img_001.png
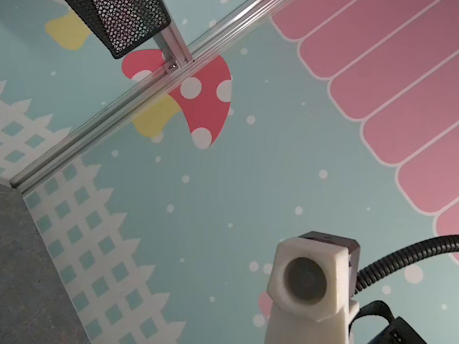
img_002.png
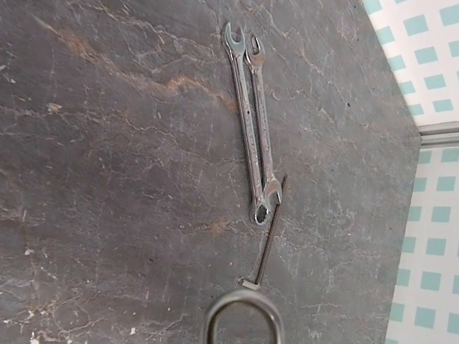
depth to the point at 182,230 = 29 cm
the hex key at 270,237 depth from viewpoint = 37 cm
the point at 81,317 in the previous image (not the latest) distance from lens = 75 cm
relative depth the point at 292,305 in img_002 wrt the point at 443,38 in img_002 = -20 cm
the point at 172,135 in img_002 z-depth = 29 cm
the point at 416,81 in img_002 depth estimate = 68 cm
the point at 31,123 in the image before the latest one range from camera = 73 cm
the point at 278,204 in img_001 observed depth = 73 cm
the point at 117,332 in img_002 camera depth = 25 cm
